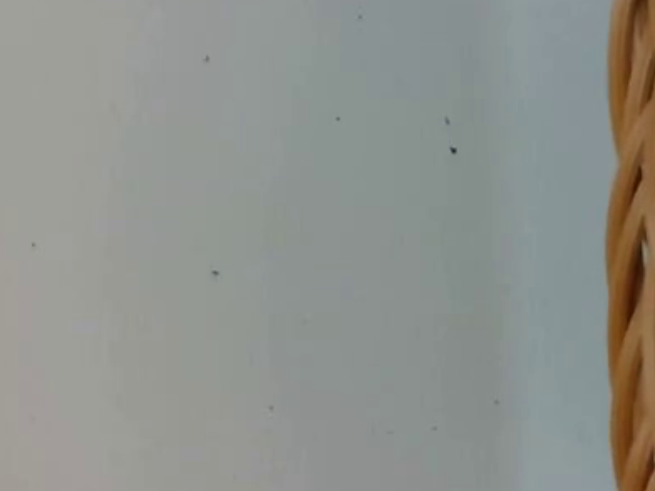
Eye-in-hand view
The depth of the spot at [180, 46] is 317 mm.
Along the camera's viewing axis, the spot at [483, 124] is 326 mm out.
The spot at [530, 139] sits 327 mm from the camera.
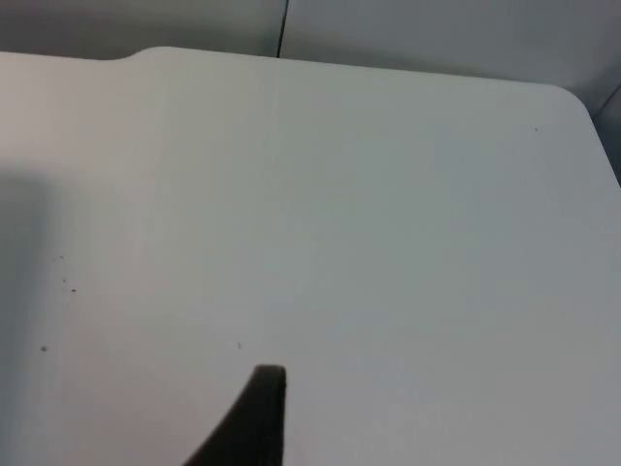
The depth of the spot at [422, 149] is 597 mm.
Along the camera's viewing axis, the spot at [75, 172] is 507 mm out.
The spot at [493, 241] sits 546 mm from the camera.
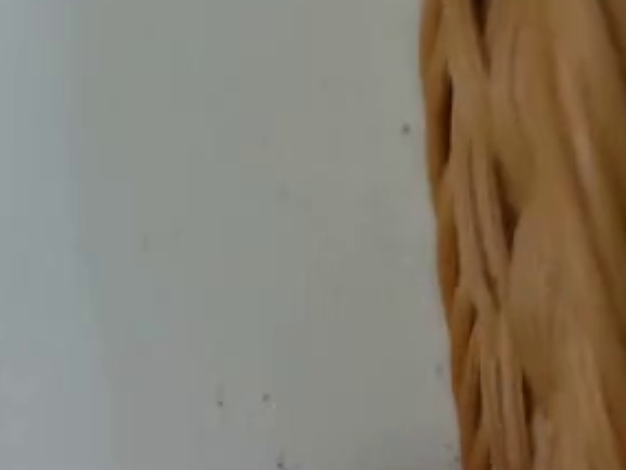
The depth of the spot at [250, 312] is 169 mm.
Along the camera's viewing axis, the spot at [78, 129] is 159 mm out.
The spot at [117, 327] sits 162 mm from the camera.
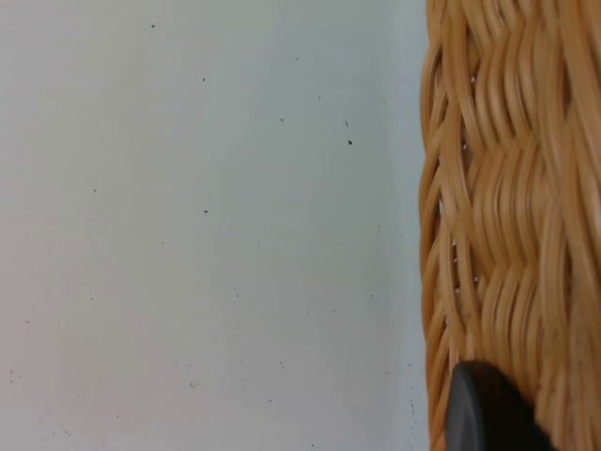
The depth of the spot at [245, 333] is 282 mm.
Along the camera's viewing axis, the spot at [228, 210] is 284 mm out.
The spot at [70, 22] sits 260 mm from the camera.
